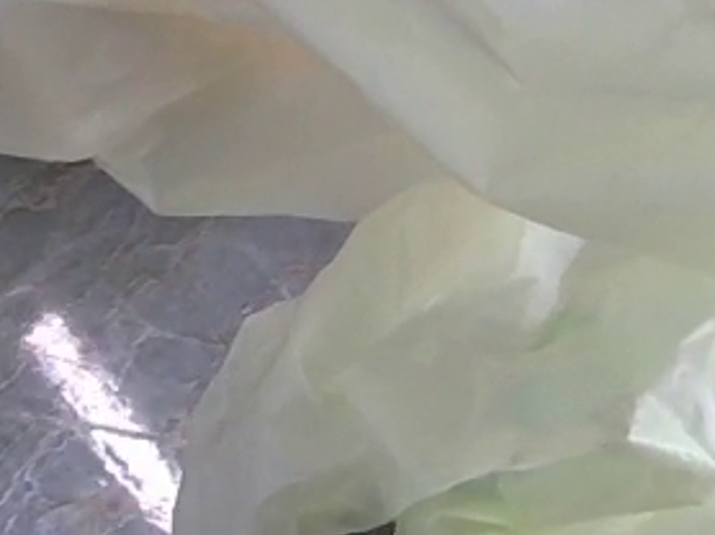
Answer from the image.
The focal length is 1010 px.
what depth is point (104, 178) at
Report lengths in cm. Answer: Depth: 25.7 cm.
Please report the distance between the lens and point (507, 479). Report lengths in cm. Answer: The camera is 10.8 cm from point (507, 479).
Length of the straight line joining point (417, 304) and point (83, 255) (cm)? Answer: Around 15.6 cm, point to point.
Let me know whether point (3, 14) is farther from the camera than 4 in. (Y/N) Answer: Y.
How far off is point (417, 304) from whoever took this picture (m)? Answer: Looks like 0.117 m.
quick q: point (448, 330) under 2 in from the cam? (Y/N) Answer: N.
